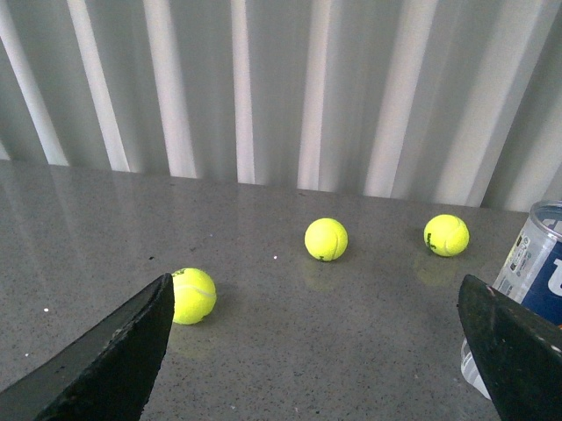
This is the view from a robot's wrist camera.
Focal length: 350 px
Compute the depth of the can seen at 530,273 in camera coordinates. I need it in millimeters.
297 millimeters
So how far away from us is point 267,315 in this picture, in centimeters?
45.4 centimeters
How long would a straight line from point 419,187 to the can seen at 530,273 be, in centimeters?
47.4 centimeters
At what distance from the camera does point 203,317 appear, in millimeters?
436 millimeters
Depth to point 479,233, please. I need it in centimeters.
65.5 centimeters
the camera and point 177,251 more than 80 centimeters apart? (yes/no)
No
